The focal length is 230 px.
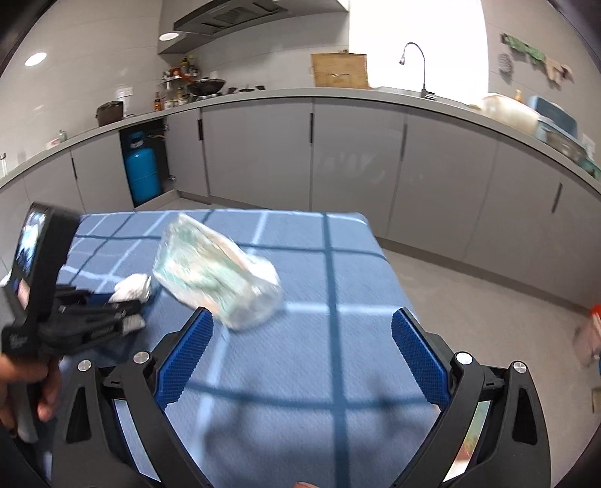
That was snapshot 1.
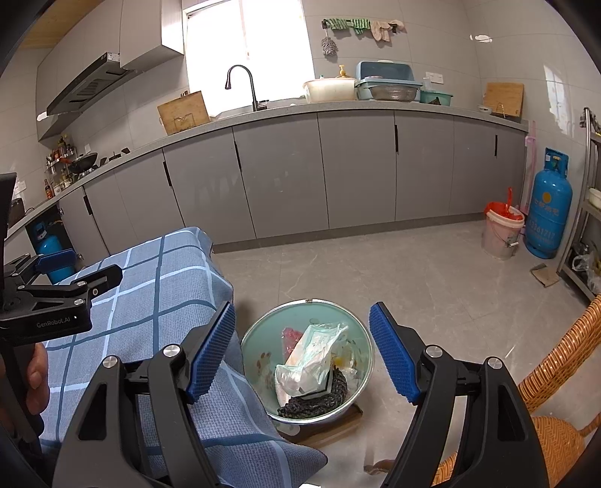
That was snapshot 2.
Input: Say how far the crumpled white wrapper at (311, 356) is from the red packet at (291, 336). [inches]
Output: around 4.4 inches
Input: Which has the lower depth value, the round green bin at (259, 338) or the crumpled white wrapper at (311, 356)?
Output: the crumpled white wrapper
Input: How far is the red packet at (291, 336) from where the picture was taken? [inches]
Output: around 16.4 inches
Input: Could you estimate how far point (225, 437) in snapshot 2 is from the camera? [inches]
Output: around 5.8 inches
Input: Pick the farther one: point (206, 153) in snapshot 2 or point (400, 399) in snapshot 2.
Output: point (206, 153) in snapshot 2
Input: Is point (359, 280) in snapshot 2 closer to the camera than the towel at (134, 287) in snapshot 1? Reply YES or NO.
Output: NO
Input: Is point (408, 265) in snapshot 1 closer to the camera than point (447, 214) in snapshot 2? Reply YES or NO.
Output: YES
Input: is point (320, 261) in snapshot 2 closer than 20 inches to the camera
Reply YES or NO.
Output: NO
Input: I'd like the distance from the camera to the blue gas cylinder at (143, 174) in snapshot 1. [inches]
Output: around 57.8 inches
